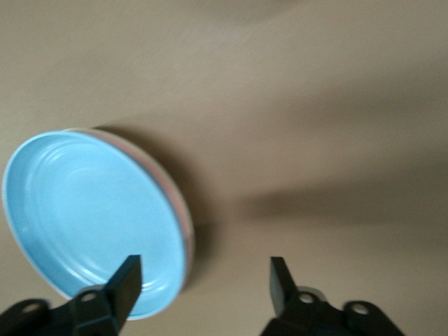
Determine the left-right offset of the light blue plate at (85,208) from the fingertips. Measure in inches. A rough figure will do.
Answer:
left: 5
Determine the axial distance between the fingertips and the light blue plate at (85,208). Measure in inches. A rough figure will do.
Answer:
4
